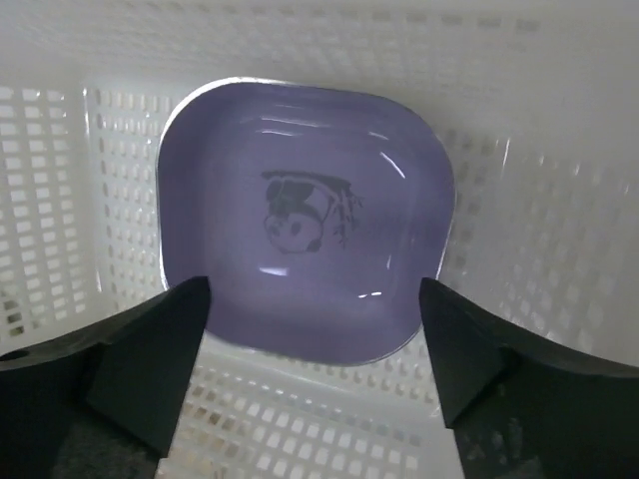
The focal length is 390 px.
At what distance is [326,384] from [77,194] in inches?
8.78

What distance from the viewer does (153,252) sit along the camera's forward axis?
284mm

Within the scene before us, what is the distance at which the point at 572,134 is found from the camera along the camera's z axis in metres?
0.179

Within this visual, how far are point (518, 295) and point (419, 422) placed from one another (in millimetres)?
108

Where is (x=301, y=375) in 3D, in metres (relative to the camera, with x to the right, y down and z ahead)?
(-0.019, 0.098, 0.276)

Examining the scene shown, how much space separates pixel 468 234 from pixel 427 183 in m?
0.037

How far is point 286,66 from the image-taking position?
0.184 metres

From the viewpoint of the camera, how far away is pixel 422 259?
0.219 meters

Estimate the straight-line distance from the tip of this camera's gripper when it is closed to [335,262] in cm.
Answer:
8.1

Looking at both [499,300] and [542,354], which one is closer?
[542,354]

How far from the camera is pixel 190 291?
0.128 meters

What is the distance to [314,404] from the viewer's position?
0.273m

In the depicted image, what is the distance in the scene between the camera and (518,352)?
0.253ft

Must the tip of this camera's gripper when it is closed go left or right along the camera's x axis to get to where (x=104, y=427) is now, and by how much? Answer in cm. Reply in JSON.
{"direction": "left", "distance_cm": 4.0}

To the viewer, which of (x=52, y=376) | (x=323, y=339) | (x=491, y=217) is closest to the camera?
(x=52, y=376)

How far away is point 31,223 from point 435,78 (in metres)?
0.269

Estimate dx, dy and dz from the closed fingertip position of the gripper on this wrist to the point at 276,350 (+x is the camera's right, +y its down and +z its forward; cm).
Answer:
(-2.4, 4.5, 7.1)

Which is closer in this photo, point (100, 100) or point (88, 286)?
point (100, 100)

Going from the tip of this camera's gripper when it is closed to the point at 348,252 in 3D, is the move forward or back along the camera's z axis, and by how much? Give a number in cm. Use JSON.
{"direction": "forward", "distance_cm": 7.5}

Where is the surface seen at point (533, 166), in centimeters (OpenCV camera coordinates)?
(10.2, -3.5, 19.4)

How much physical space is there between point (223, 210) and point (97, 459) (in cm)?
16.8

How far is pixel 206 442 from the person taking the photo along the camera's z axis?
0.773ft

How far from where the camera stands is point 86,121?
0.871 feet

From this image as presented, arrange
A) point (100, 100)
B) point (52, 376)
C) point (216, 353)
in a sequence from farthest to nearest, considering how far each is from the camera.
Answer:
point (216, 353)
point (100, 100)
point (52, 376)

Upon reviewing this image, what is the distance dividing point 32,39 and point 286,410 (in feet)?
0.891

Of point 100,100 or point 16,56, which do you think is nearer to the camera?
point 16,56

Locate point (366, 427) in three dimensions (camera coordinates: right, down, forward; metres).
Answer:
(0.025, 0.126, 0.256)
